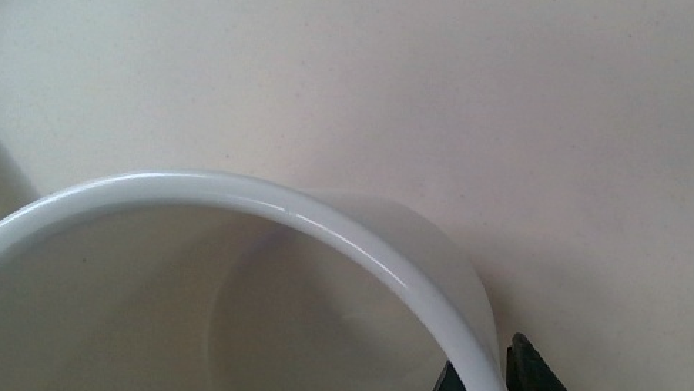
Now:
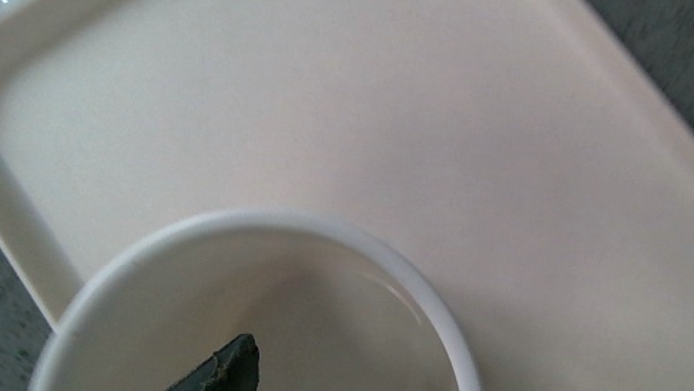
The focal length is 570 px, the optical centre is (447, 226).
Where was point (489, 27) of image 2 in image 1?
out of view
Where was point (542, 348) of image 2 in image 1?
[609, 311]
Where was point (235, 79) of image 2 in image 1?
out of view
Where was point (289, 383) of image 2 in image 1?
[312, 353]
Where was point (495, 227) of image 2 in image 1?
[551, 165]
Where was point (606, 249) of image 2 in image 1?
[690, 188]
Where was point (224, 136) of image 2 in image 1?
[220, 62]
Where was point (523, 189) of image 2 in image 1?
[586, 116]
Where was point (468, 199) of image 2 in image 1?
[518, 130]
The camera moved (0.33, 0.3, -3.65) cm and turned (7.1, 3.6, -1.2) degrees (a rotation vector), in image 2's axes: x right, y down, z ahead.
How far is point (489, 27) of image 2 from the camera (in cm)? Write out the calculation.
Match in image 1: out of view, so can't triangulate
Depth ≈ 22.1 cm
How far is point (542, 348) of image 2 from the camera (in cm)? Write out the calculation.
Match in image 1: (609, 311)
Lens distortion: small
Without the rotation = (609, 311) rotated by (-7.1, -3.6, 1.2) degrees = (572, 386)
Disparity in y = 386 − 348 = 38 px
Pixels from centre = 386 − 226 = 160 px
Depth = (focal length × move down − pixels from centre × move ahead) ÷ disparity = (570 × 0.3 − 160 × (-3.65)) ÷ 38 = (171 − (-584)) ÷ 38 = 755 ÷ 38 = 19.9 cm
